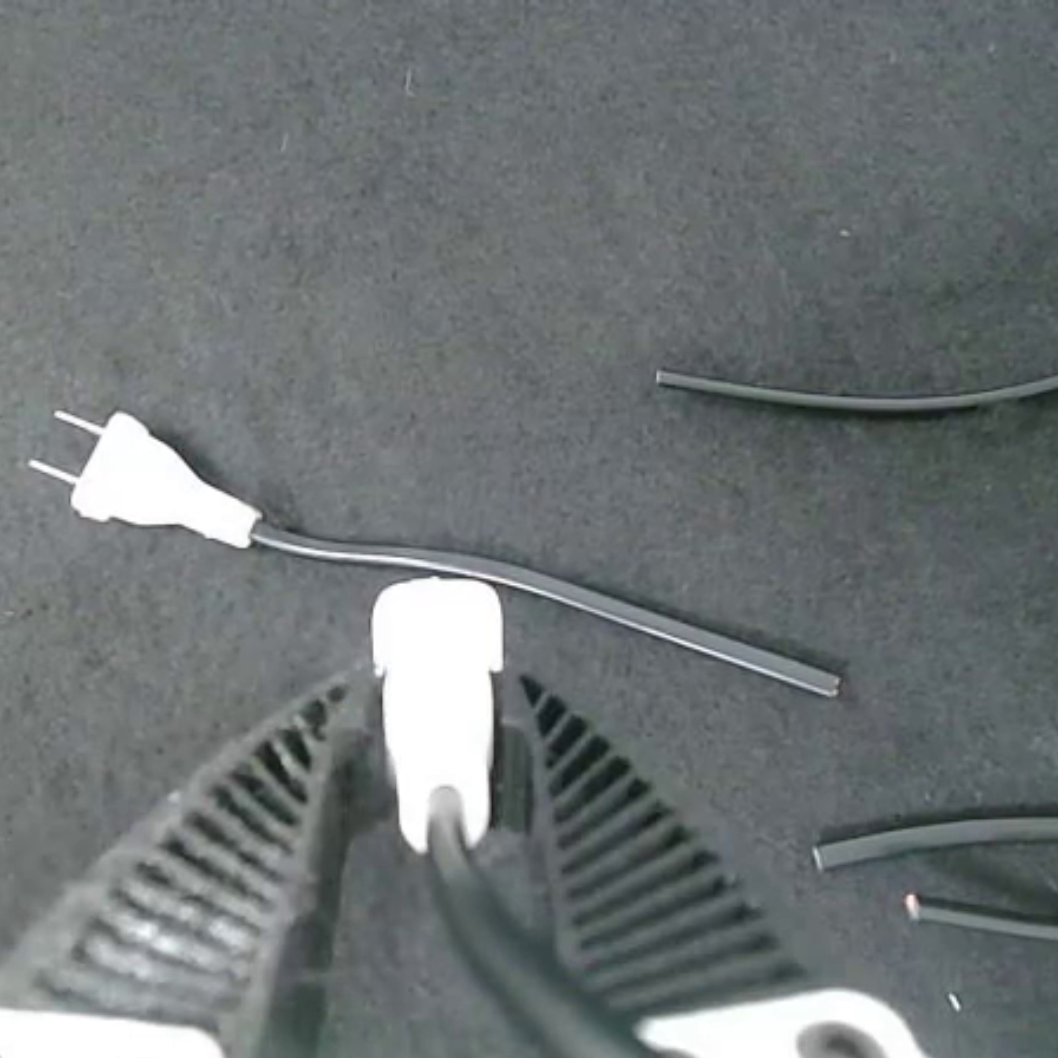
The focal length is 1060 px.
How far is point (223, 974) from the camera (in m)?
0.084
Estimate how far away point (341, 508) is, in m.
0.235
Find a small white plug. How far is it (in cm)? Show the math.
Position in the image: (135, 478)
Edges: (120, 521), (174, 449)
Size in the image = sqrt((174 - 120)**2 + (521 - 449)**2) = 90 px
Actual size ~ 2.1 cm
Distance = focal length * actual size / size in the image = 1060 * 2.1 / 90 = 24.7 cm
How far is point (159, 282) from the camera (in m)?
0.250
